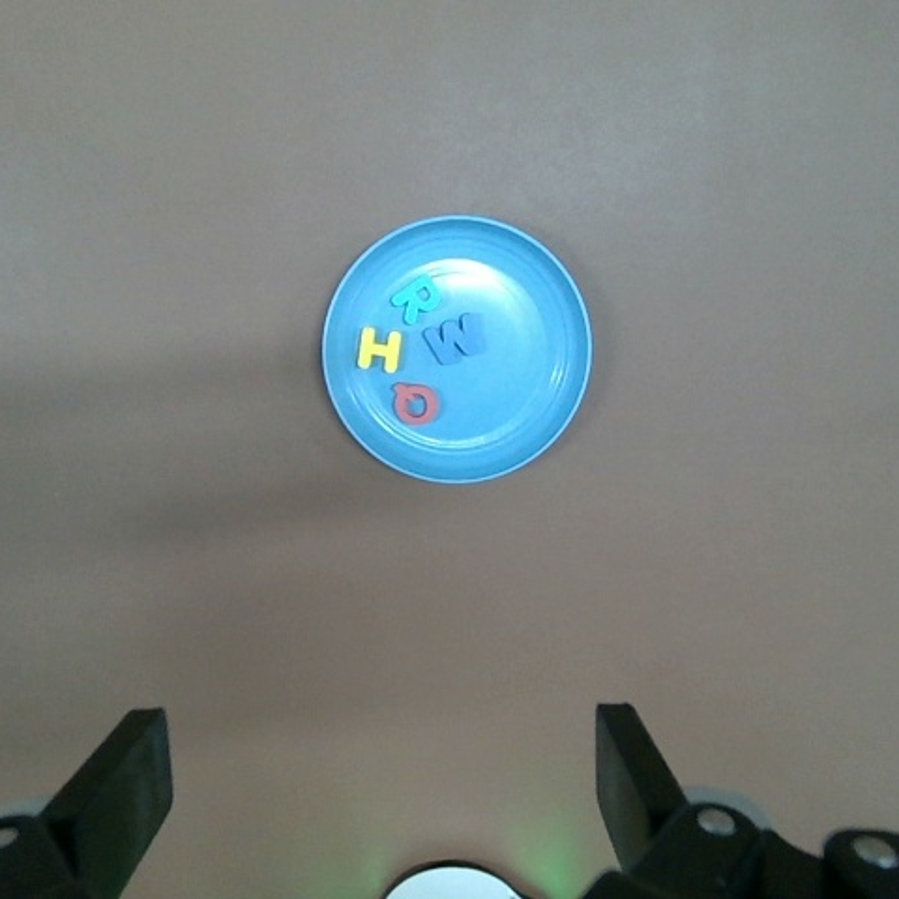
- the blue plate breadth: 7.8 inches
- the blue plate depth value: 21.8 inches
